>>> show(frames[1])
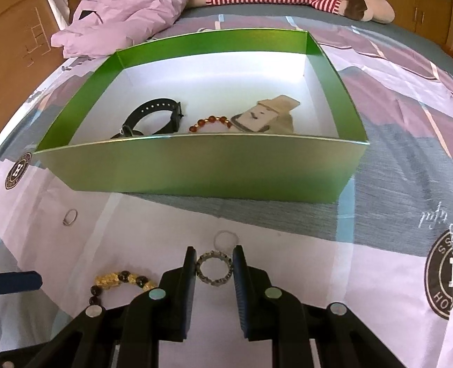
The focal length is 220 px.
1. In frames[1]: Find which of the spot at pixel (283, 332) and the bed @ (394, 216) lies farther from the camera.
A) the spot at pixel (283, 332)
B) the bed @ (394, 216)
B
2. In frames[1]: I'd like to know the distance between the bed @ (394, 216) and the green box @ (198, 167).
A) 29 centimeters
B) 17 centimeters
B
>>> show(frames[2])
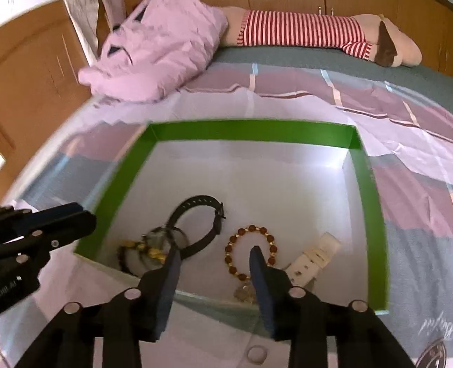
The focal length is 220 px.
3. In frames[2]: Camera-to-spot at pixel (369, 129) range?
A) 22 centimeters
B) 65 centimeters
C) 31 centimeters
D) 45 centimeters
C
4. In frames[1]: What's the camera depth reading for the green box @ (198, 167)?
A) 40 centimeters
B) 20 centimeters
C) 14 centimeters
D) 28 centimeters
C
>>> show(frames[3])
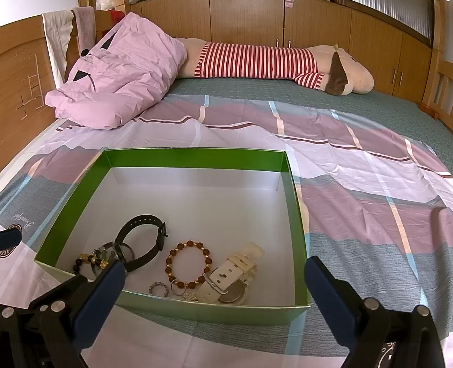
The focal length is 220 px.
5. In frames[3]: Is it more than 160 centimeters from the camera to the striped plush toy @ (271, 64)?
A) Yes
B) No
B
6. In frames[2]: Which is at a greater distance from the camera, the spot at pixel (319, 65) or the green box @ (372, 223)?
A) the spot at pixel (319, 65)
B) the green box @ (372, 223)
A
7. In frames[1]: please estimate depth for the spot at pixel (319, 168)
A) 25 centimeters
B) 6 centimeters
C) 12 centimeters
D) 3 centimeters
C
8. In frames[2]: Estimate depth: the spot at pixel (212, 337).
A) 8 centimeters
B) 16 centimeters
B
